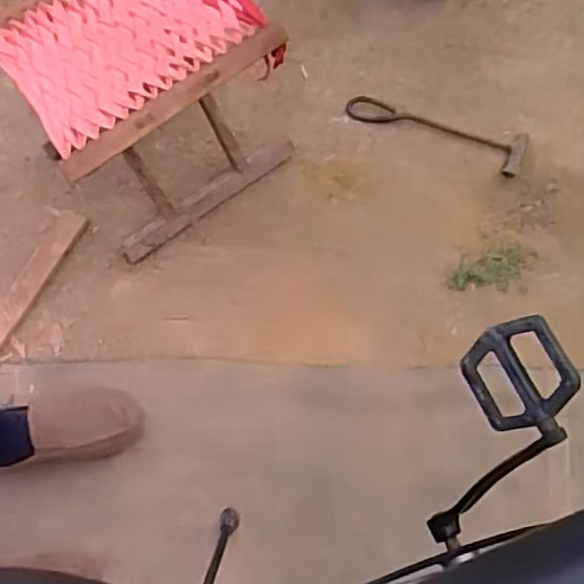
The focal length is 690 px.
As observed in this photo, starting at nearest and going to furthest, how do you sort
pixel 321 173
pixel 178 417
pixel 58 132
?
pixel 58 132, pixel 178 417, pixel 321 173

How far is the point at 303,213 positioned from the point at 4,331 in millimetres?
476

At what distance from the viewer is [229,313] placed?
1.036 metres

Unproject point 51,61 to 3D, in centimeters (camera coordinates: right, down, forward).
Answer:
(-29.3, -28.2, 86.0)

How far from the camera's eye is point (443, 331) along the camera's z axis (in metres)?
1.007

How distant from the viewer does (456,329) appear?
1009 mm

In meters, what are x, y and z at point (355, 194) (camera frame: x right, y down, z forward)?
(0.101, -0.153, 1.092)

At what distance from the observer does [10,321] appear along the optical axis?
3.368 ft

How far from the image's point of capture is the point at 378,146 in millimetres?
1113

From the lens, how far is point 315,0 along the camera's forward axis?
3.984 feet

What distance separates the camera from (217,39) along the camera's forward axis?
84.7 cm

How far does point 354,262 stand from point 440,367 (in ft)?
0.679

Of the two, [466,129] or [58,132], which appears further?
[466,129]

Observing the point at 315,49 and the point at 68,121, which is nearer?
the point at 68,121

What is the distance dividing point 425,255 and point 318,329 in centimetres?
20.4

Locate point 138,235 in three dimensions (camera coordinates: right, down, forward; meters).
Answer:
(-0.231, -0.085, 1.054)

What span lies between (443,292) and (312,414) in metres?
0.269

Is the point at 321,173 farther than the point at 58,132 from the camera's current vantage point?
Yes

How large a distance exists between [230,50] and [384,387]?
492 mm

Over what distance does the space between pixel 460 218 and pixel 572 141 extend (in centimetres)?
22.7

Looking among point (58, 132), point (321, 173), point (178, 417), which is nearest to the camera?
point (58, 132)

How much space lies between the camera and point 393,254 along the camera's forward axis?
3.488ft

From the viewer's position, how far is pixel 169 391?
3.290 ft
